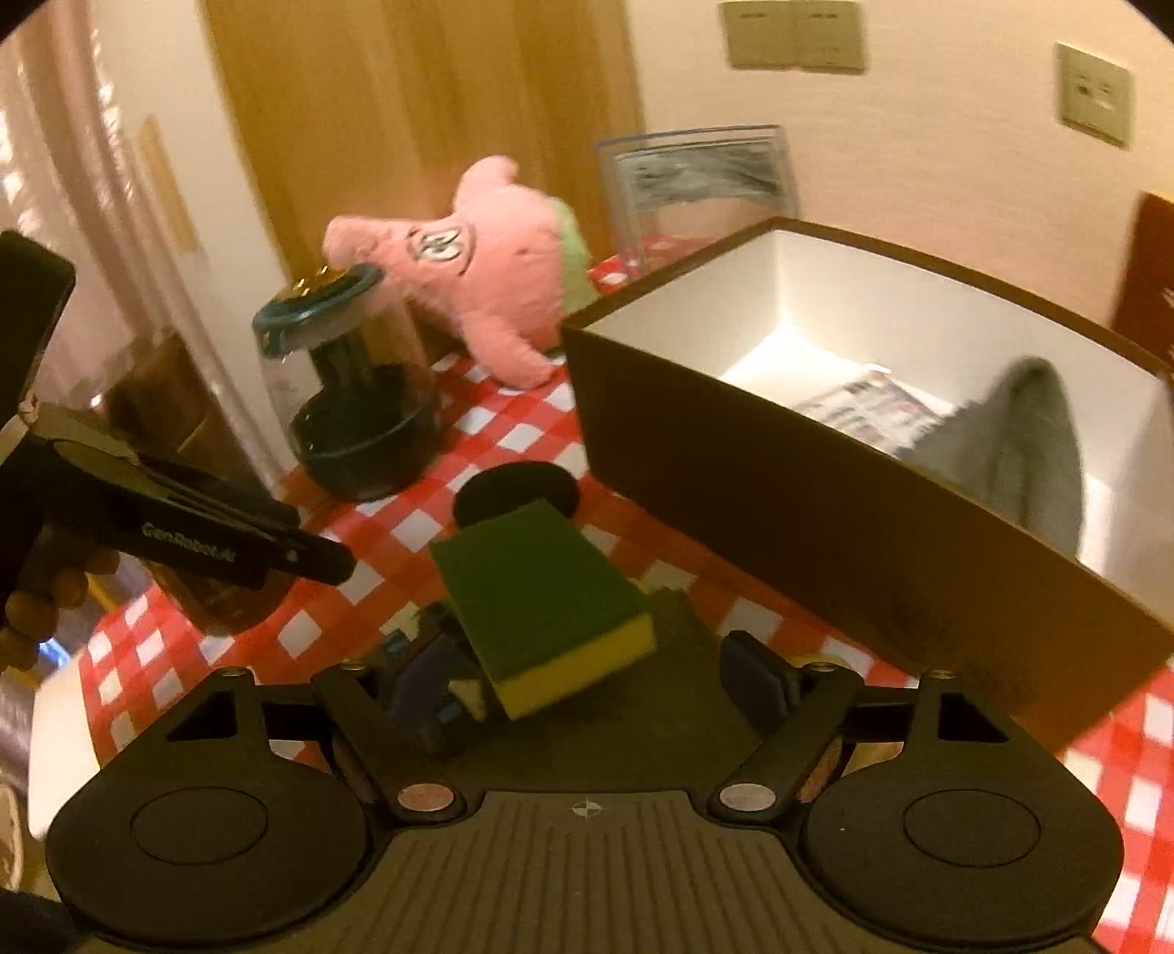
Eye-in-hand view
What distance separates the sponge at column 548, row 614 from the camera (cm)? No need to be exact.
22 cm
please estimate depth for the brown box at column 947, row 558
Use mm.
179 mm
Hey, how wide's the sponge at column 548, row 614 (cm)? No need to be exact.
7 cm
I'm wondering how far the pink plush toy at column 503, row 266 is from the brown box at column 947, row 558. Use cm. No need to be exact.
37 cm
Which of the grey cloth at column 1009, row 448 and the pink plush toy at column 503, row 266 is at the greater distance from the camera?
The pink plush toy
